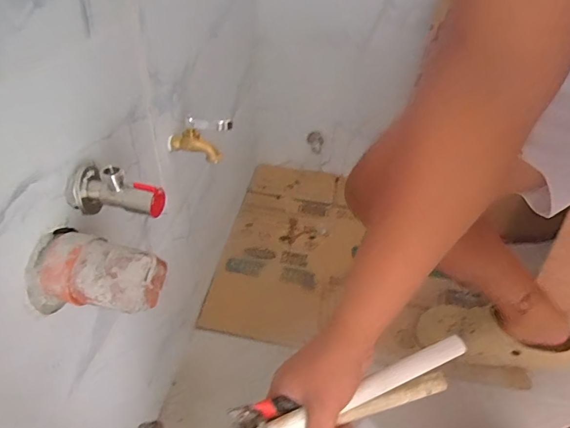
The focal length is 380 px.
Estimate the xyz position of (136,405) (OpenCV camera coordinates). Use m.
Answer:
(-0.240, 0.310, 0.620)

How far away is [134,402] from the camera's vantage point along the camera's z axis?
61.8 cm

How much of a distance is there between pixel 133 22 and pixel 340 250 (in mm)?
706

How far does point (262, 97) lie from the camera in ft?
3.46

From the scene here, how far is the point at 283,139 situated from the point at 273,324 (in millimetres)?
568

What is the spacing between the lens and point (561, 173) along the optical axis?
0.44 meters

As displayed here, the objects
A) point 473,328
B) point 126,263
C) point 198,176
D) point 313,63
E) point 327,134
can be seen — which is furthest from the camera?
point 327,134

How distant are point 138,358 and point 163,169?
0.33 metres

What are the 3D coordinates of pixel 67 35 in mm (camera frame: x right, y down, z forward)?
(-175, -143, 308)

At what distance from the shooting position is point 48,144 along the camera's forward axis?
311mm

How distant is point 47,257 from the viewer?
1.054 feet

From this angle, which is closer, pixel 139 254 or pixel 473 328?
pixel 139 254

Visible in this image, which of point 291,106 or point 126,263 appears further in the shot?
point 291,106

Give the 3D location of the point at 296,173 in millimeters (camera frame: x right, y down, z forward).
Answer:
(36, -125, 1191)

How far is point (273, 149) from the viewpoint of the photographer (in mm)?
1165

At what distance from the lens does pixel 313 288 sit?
0.87 m

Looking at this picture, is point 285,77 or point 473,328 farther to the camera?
point 285,77

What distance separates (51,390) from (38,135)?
42.3cm

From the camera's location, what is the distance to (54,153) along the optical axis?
32.1 centimetres

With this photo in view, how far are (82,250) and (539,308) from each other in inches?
27.96

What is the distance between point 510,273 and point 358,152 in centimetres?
60.0

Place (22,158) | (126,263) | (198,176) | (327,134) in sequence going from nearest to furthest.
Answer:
(22,158), (126,263), (198,176), (327,134)

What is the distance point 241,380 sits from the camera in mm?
722
